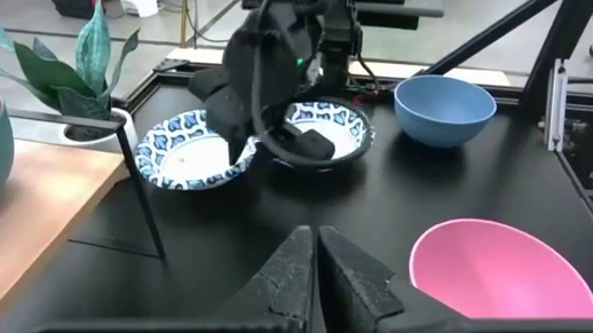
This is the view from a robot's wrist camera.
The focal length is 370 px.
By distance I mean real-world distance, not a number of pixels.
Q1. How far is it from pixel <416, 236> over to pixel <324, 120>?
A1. 26 cm

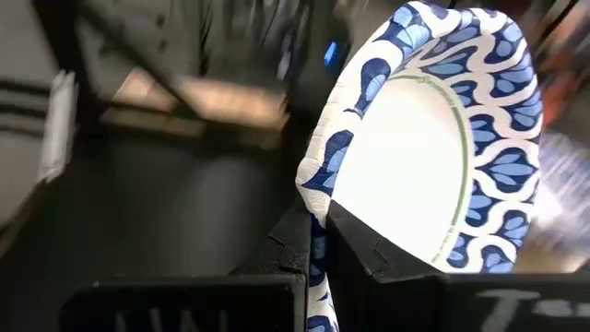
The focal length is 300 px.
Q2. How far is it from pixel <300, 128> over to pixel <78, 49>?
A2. 35 cm

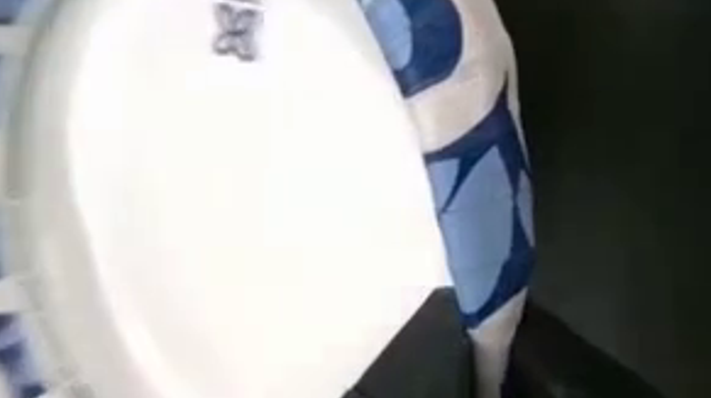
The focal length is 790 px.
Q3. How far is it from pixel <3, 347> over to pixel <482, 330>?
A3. 13 cm

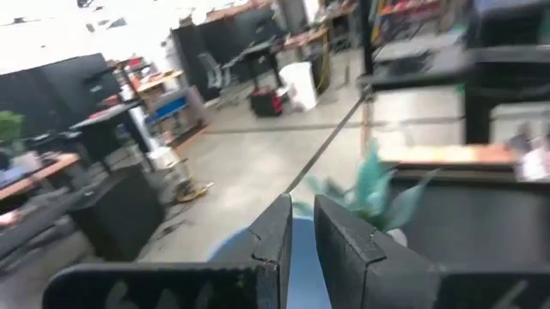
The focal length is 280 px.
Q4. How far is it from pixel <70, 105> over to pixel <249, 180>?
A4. 175 cm

